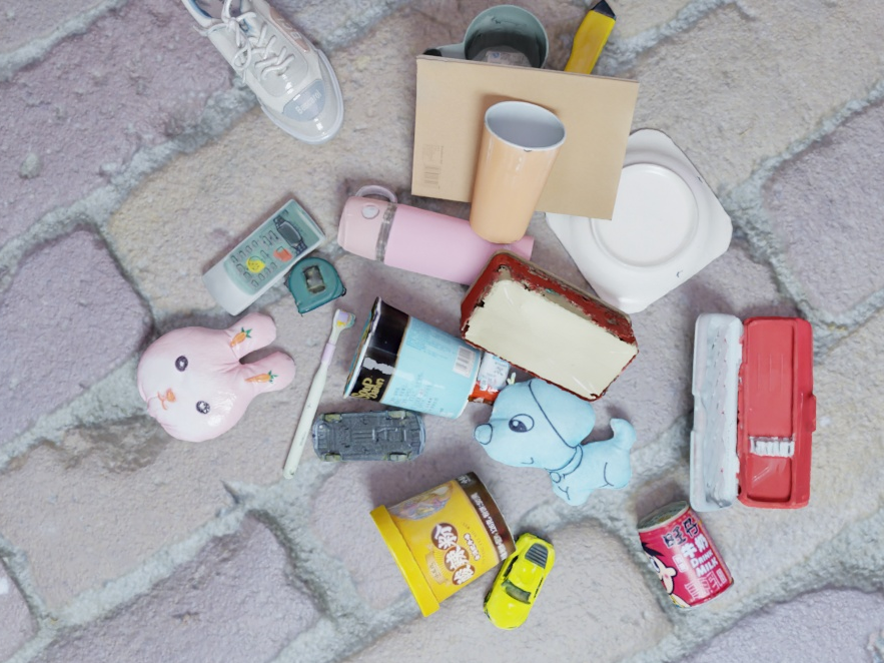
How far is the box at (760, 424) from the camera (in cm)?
94.6
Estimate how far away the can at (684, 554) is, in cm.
94.2
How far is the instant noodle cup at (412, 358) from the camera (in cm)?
94.1
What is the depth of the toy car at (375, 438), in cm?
97.0
